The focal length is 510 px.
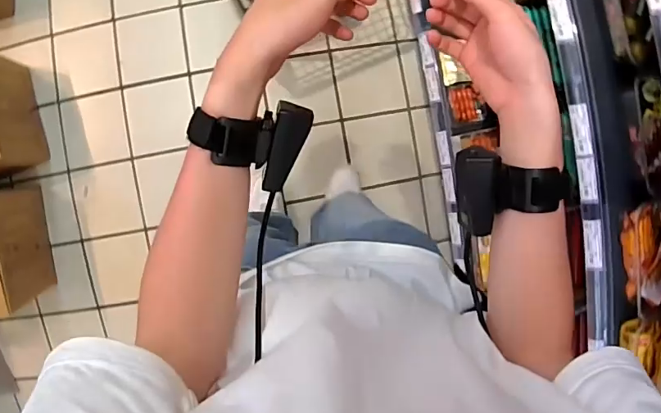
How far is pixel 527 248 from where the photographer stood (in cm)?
38.2

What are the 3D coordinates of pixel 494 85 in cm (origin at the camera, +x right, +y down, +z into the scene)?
(13.4, -9.6, 38.8)

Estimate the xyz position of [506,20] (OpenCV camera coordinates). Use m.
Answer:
(0.136, -0.141, 0.355)

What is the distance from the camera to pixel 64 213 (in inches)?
52.60

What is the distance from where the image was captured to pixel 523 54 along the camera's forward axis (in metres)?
0.355

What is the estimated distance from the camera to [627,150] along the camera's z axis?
2.702ft

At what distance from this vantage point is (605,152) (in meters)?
0.814

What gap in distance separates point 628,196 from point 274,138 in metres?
0.747

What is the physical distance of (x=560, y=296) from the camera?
375 millimetres

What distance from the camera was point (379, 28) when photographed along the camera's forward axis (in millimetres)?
1419

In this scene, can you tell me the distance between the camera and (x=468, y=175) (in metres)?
0.383

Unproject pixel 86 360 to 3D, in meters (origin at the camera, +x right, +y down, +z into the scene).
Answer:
(-0.157, 0.102, 0.291)

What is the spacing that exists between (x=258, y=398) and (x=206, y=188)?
6.09 inches

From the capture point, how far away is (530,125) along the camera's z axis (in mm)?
367
